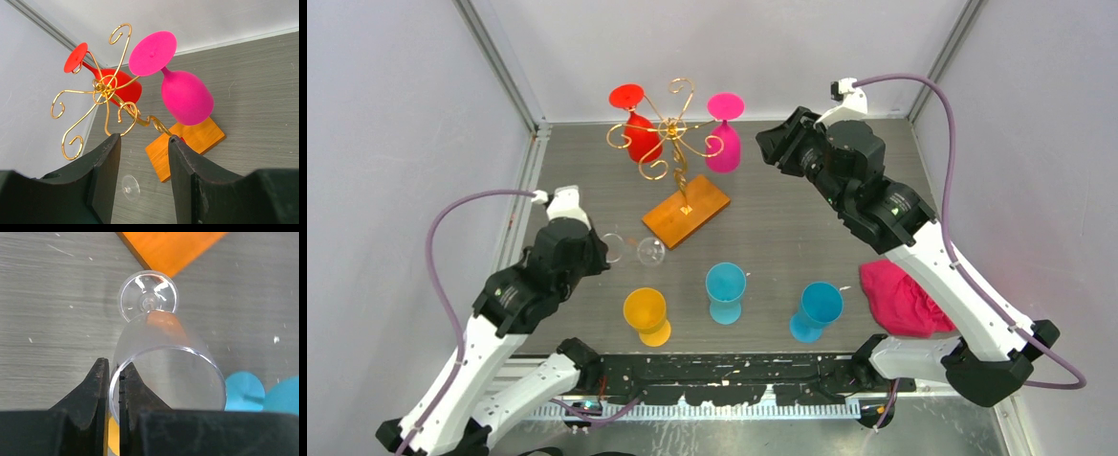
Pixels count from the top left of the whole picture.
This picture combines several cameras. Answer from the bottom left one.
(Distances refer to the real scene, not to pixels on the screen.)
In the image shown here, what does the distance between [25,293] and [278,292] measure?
385mm

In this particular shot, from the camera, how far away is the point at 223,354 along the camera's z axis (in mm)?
438

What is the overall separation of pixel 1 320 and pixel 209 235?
314 millimetres

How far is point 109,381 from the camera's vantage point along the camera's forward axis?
123 millimetres

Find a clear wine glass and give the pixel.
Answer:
(164, 357)

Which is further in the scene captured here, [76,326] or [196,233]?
[196,233]

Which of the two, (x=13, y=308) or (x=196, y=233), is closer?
(x=13, y=308)

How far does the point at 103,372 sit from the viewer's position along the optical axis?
120 mm

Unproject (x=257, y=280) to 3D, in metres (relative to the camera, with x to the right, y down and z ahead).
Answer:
(0.167, -0.100, 0.461)

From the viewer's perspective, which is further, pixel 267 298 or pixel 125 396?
pixel 267 298

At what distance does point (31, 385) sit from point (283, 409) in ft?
0.964

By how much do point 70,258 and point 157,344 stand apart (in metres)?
0.282

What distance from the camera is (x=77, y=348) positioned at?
37.6 centimetres

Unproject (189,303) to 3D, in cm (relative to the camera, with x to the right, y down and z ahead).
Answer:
(5.7, -6.0, 42.6)

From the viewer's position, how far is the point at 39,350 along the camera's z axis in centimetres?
36.1

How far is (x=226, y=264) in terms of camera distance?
44.7cm

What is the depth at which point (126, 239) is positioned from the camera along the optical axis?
384 mm

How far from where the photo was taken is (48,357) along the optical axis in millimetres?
364
